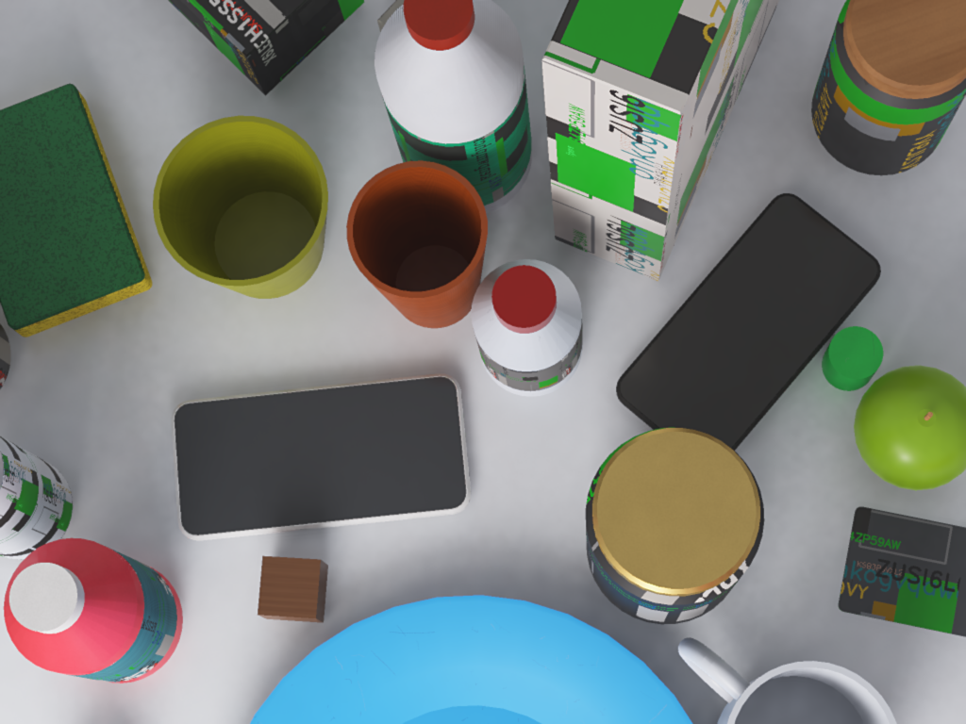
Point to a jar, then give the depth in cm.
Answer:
(672, 524), 88.3 cm

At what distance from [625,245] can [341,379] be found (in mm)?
165

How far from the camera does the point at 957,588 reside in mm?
1017

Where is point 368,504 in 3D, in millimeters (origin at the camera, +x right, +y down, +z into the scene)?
(-58, 73, 1033)

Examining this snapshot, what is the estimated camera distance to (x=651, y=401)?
3.399 feet

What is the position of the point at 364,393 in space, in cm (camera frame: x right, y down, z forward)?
(-6.1, 1.6, 104.5)

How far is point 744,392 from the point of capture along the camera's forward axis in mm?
1034

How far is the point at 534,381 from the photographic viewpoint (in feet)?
3.31

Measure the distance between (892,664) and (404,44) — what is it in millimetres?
393

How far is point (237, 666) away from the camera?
1.03 metres

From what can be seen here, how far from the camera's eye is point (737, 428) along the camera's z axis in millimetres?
1031

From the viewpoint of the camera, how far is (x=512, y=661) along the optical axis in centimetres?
101.0

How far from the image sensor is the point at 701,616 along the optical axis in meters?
1.01

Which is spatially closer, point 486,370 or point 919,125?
point 919,125

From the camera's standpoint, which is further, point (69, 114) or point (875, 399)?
point (69, 114)

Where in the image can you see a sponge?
(60,217)

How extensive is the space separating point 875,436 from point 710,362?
0.10m

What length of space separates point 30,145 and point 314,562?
268mm
